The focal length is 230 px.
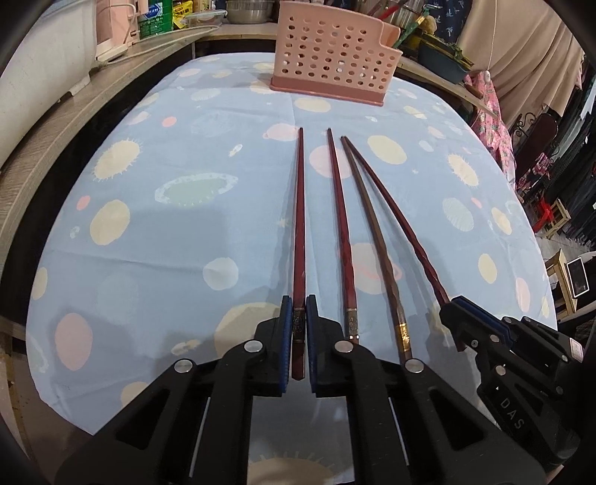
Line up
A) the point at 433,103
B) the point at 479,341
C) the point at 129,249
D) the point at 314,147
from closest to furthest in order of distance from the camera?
the point at 479,341 < the point at 129,249 < the point at 314,147 < the point at 433,103

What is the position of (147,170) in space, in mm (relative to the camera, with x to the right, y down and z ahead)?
(-150, -71, 183)

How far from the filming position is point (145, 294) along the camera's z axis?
0.131 meters

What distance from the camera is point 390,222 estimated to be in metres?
0.190

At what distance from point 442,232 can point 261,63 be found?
44.0 centimetres

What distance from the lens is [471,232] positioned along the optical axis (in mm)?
203

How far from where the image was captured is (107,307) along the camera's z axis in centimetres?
11.9

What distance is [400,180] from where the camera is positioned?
0.220m

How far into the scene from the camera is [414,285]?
163mm

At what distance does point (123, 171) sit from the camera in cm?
17.9

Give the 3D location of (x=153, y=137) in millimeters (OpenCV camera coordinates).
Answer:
(-169, -122, 207)

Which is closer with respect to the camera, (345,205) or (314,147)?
(345,205)

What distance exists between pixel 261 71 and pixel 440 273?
41.8 centimetres

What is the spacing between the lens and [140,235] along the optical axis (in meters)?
0.150

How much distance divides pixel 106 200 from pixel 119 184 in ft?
0.072

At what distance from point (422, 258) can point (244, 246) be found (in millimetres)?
139

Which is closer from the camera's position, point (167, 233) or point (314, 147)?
point (167, 233)
